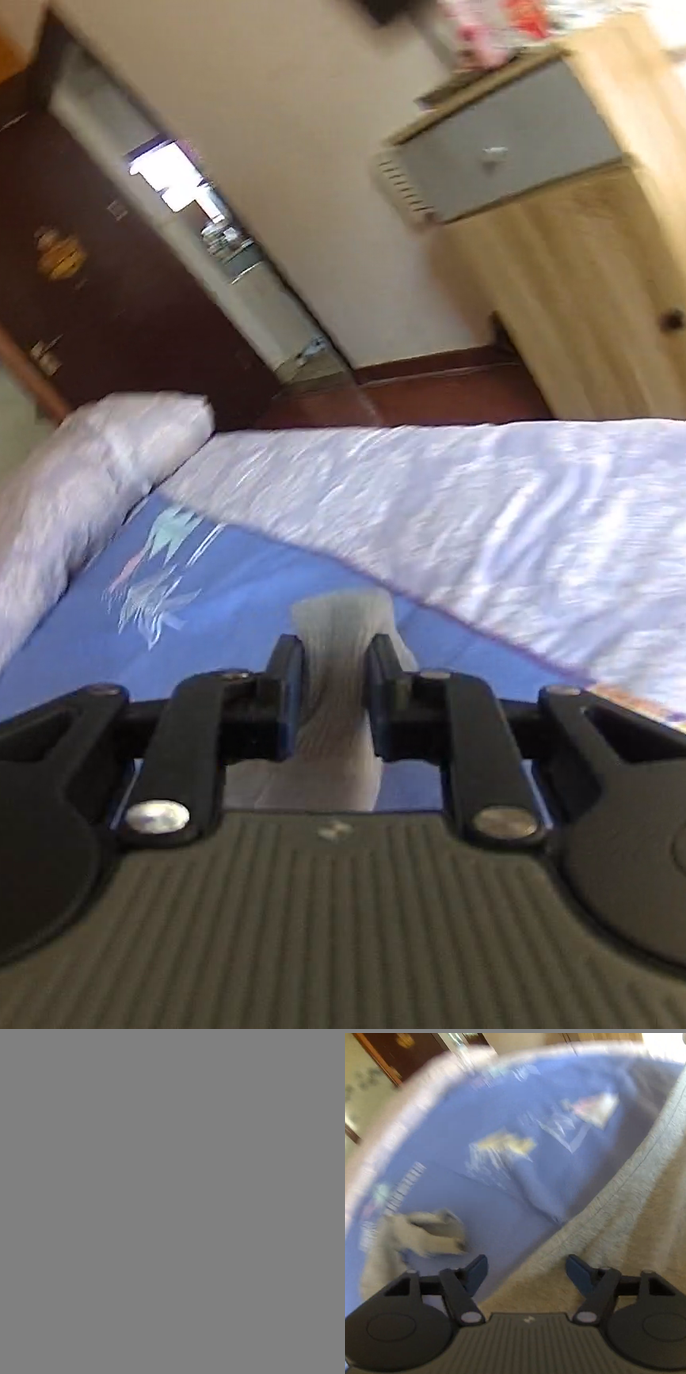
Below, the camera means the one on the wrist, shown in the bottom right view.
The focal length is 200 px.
Give me the range from the camera to the blue printed bedspread at <497, 1201>. (in meters) 0.23
between the surface at <505, 1248> and the surface at <409, 1160> which is further from camera surface at <409, 1160>
From the camera's point of view, is the surface at <425, 1097> or the surface at <523, 1160> farther away? surface at <425, 1097>
Give the depth of the surface at <547, 1093> relative to the camera. (in meters) 0.31
Along the viewing direction, how far away is the surface at <422, 1089> in meters? 0.58
